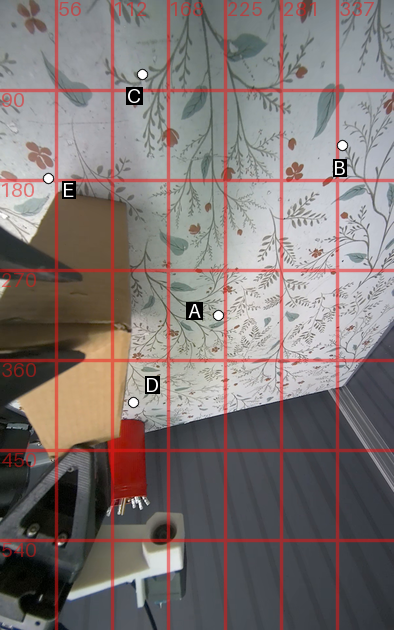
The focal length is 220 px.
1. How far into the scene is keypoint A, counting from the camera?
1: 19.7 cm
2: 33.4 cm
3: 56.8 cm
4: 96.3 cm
2
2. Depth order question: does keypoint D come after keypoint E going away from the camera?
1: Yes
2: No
1
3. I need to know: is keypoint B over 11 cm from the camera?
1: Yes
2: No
1
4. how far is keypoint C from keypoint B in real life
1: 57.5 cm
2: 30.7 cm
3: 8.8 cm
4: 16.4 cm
4
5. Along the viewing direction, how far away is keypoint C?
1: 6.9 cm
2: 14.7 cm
2
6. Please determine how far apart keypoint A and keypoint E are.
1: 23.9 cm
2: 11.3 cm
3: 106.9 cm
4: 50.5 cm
1
